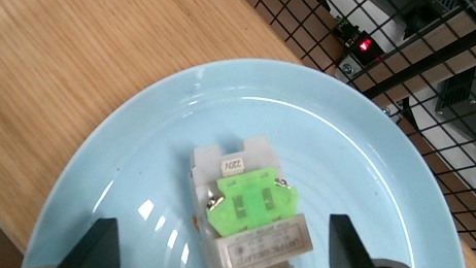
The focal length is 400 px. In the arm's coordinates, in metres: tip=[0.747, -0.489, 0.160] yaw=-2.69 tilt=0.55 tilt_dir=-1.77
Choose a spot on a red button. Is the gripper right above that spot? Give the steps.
Red button: pixel (252, 223)
Where the gripper would land: (225, 228)
Offset right in the picture ~ 0.004 m
Offset up in the picture ~ 0.001 m
Picture right, in the arm's axes = (cos(yaw), sin(yaw)) = (cos(-2.69), sin(-2.69)) = (-0.900, -0.436)
Picture up, in the arm's axes = (-sin(yaw), cos(yaw)) = (0.436, -0.900)
Move = offset right * picture right + offset up * picture up = 0.004 * (-0.900, -0.436) + 0.001 * (0.436, -0.900) = (-0.003, -0.003) m
Target = tip + move = (0.747, -0.489) + (-0.003, -0.003) = (0.744, -0.492) m
Distance to move = sqrt((-0.003)**2 + (-0.003)**2) = 0.004 m
Lined up (within 0.02 m)? 0.004 < 0.02, so yes
